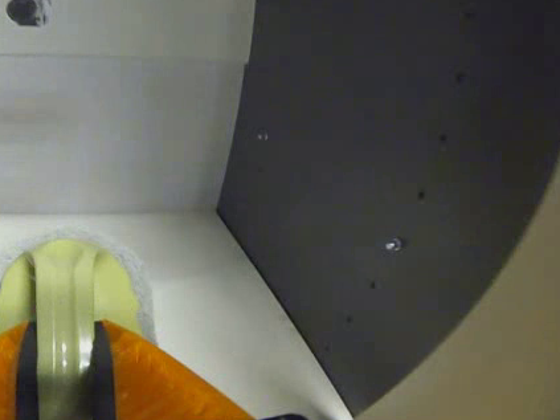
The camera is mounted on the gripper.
Of the pale green cup at 68,289 and the shelf-like ledge at 37,19, the lower depth value goes to the pale green cup.
Pixel 346,240 lies at roughly 25.7 centimetres from the camera.
Measured point to point, pixel 140,153 and pixel 326,35 are 18.9 centimetres apart.
The open cabinet at 31,131 lies at roughly 28.7 centimetres from the camera.
The open cabinet at 31,131 and the pale green cup at 68,289 are 20.7 centimetres apart.
